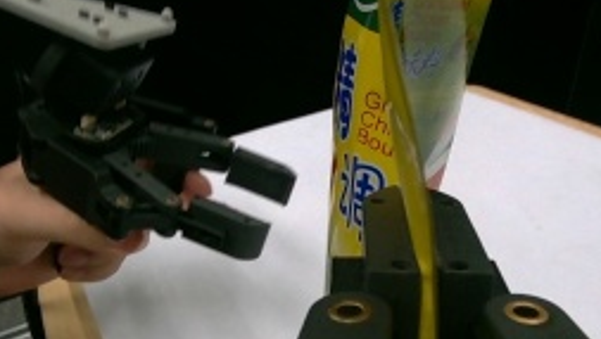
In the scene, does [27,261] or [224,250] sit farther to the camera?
[27,261]

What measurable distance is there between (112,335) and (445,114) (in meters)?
0.308

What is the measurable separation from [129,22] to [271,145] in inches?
12.09

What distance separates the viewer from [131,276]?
40.0cm

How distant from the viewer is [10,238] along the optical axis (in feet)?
0.913

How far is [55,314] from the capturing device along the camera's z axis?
14.84 inches

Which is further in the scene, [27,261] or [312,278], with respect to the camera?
[312,278]

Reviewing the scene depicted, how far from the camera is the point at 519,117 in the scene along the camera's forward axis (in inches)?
22.78

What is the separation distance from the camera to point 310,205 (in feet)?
1.505

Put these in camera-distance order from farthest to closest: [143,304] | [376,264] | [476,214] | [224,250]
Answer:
[476,214] > [143,304] > [224,250] > [376,264]

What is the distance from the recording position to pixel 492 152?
0.508m

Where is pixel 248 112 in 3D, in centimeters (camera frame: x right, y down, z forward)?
(-12.2, -13.6, 129.6)

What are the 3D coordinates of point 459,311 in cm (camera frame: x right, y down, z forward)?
(2.4, 2.2, 7.5)

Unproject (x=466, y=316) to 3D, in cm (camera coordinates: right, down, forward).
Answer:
(2.5, 2.3, 7.5)

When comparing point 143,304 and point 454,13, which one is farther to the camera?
point 143,304

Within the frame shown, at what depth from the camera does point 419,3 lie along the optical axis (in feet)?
0.281

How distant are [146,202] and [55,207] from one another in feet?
0.172

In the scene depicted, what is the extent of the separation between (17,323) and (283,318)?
1.184m

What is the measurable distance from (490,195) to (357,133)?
0.345 metres

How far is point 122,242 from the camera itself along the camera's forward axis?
0.283 m

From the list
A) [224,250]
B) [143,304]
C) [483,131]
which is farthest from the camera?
[483,131]

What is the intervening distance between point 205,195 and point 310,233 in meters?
0.120

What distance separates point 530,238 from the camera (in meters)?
0.379
